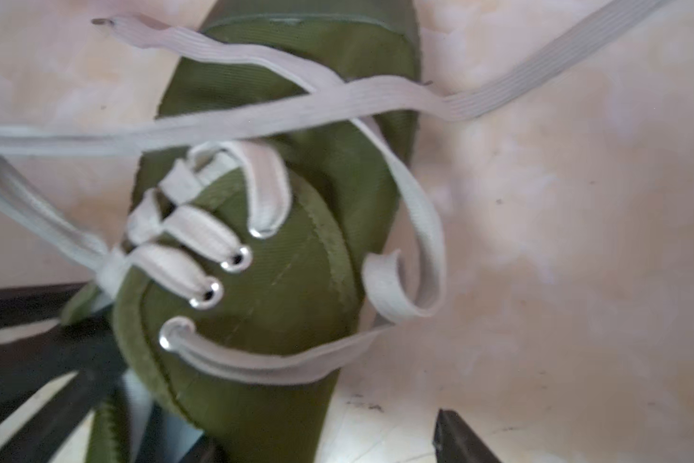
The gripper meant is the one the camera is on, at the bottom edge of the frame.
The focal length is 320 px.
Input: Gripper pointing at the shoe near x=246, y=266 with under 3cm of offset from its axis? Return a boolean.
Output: false
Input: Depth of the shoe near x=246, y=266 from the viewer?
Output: approx. 9.0cm
